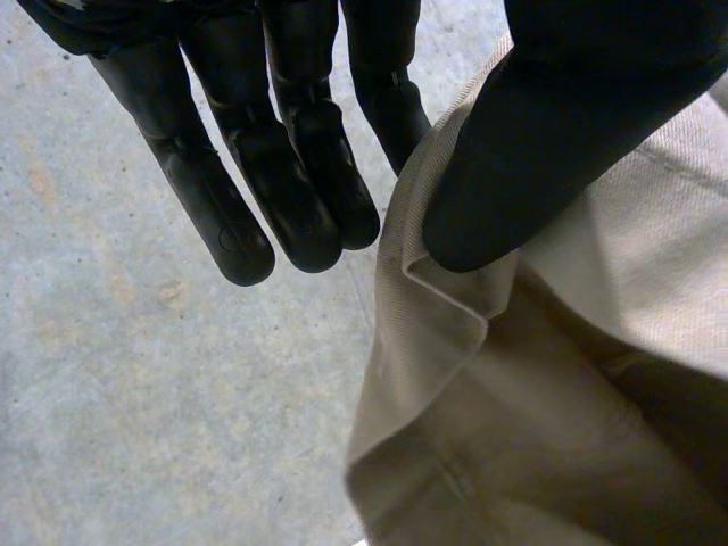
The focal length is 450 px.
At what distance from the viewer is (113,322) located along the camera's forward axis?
21.74 inches

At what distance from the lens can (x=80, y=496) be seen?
518mm

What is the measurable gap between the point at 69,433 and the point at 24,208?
280 mm

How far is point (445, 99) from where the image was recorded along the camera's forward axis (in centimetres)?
72.8

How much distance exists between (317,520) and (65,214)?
1.679ft

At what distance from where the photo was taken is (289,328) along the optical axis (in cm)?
60.4

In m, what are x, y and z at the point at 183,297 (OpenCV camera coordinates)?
(-0.234, 0.027, 0.574)

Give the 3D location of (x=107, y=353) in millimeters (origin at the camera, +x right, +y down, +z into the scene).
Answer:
(-317, 94, 547)

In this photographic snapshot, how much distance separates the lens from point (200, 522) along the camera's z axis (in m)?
0.548

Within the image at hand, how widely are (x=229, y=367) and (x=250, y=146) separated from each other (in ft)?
1.645

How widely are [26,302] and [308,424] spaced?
379mm

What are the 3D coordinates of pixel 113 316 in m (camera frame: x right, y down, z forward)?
(-0.314, 0.050, 0.553)

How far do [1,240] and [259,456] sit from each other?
16.24 inches

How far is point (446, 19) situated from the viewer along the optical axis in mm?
744

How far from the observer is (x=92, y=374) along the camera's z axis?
0.540 m

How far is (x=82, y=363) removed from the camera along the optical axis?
0.539 meters

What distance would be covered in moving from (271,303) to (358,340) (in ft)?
0.436

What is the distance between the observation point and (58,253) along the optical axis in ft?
1.794
